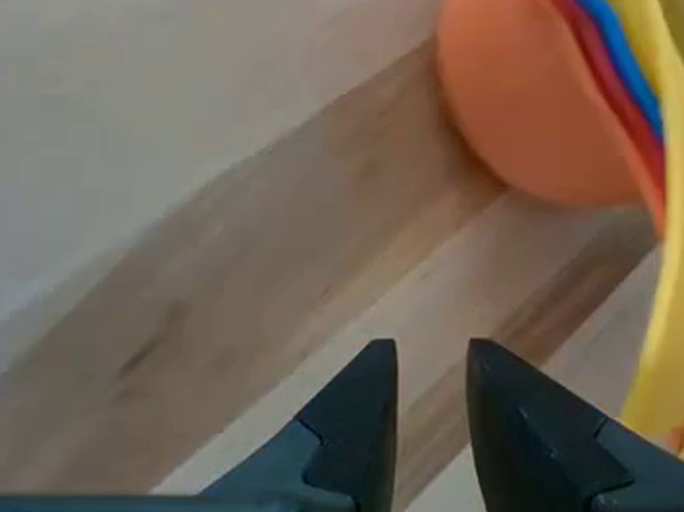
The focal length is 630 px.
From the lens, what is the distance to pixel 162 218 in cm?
13.3

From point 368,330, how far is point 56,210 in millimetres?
71

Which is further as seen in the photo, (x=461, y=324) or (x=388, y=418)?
(x=461, y=324)

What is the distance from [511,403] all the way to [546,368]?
9.5cm

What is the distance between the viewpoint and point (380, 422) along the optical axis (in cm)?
7.4

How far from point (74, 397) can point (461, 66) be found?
0.352 feet

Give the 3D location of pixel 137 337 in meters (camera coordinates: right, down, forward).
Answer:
(-0.041, 0.017, 0.130)

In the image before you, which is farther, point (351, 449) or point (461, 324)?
point (461, 324)

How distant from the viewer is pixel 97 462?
0.412ft

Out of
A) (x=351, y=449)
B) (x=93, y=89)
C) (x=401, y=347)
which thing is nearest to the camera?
(x=351, y=449)

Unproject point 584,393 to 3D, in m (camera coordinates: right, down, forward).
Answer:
(0.068, 0.039, 0.170)

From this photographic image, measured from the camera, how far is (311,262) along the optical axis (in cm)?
14.4

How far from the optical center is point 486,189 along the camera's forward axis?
163 mm

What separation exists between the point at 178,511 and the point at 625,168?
4.32 inches

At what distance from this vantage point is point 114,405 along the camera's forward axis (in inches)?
5.02

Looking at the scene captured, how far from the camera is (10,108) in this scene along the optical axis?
0.125 m

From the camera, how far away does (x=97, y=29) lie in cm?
13.2

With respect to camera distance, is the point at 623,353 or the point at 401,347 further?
the point at 623,353

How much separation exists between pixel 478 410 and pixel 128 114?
0.303ft

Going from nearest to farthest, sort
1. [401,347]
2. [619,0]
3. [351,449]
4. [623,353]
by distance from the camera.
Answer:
1. [351,449]
2. [619,0]
3. [401,347]
4. [623,353]

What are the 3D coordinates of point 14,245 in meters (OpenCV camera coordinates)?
(-0.063, -0.002, 0.123)

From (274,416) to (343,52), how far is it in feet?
0.285

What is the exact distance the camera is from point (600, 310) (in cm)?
17.4
